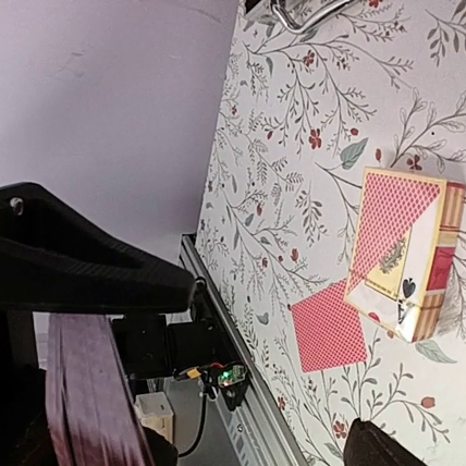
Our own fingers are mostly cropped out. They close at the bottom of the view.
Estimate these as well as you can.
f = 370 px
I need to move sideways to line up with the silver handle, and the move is 4 inches right.
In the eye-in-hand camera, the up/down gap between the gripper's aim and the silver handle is 6 inches up.
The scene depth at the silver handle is 10 inches.
